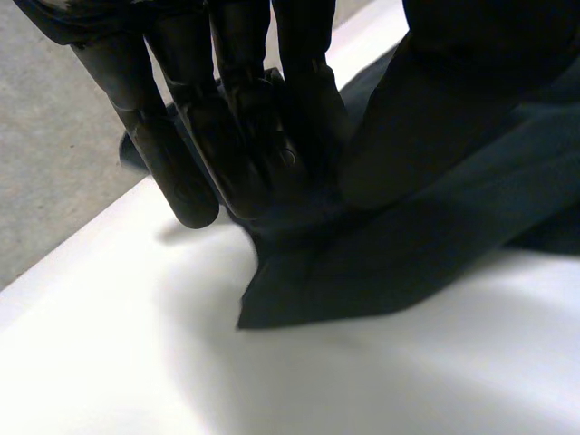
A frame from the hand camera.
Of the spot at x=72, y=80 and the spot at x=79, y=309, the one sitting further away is the spot at x=72, y=80.
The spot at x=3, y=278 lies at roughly 16.8 inches from the camera.
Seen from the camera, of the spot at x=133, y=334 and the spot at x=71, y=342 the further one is the spot at x=71, y=342.
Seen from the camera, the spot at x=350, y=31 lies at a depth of 24.6 inches.
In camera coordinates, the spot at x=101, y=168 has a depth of 19.2 inches.
